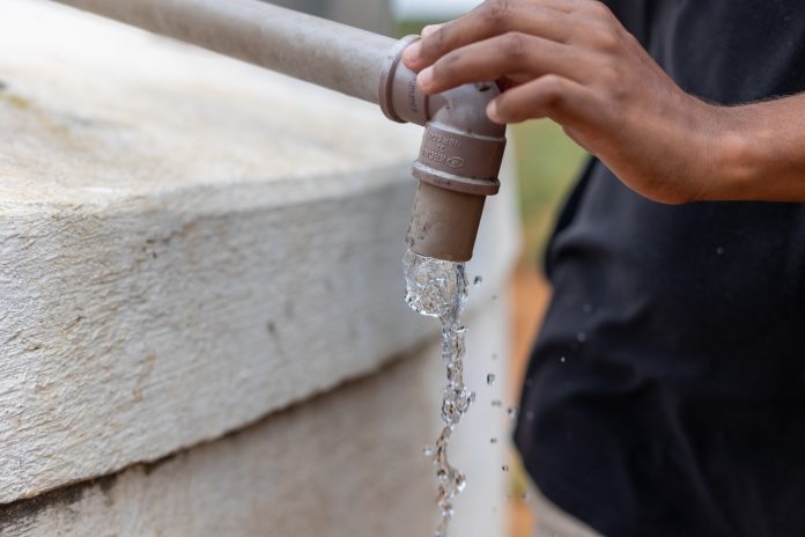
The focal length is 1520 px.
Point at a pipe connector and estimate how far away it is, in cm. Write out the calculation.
Position in the image: (445, 156)
Opposite edges: (415, 36), (464, 260)
Size in the image = √((464 − 415)² + (260 − 36)²) = 229 px
Physical size ≈ 12.5 cm
Distance = focal length × physical size ÷ size in the image = 1520 × 12.5 ÷ 229 = 83.0 cm
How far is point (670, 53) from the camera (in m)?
1.048
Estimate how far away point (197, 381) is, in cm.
102.2
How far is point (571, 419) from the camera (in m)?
1.170
